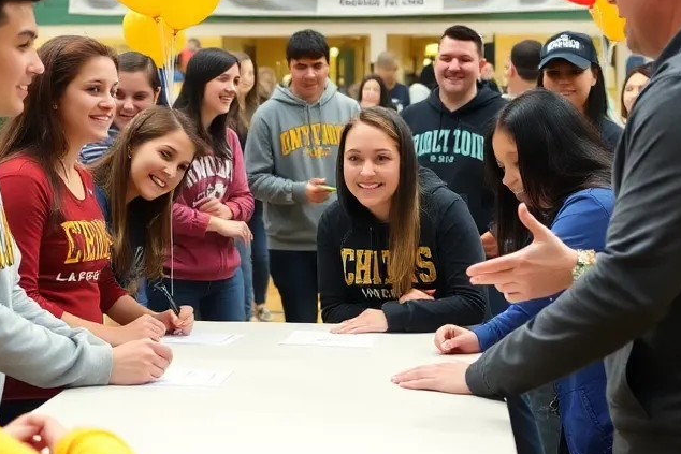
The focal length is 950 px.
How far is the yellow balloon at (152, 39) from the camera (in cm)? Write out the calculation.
Opposite edges: (123, 17), (179, 51)
Actual size ≈ 33.3 cm
Size in the image = sqrt((179 - 123)^2 + (51 - 17)^2) = 66 px
Depth = focal length * actual size / size in the image = 950 * 33.3 / 66 = 479.3 cm
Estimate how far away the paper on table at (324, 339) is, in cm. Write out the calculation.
Opposite edges: (286, 337), (374, 341)
Actual size ≈ 19.9 cm
Size in the image = sqrt((374 - 286)^2 + (341 - 337)^2) = 88 px
Depth = focal length * actual size / size in the image = 950 * 19.9 / 88 = 214.8 cm
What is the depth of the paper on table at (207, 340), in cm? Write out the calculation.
Opposite edges: (163, 338), (241, 338)
Actual size ≈ 18.0 cm
Size in the image = 241 - 163 = 78 px
Depth = focal length * actual size / size in the image = 950 * 18.0 / 78 = 219.2 cm
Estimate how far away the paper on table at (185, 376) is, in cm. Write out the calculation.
Opposite edges: (151, 384), (231, 372)
Actual size ≈ 15.4 cm
Size in the image = sqrt((231 - 151)^2 + (384 - 372)^2) = 81 px
Depth = focal length * actual size / size in the image = 950 * 15.4 / 81 = 180.6 cm
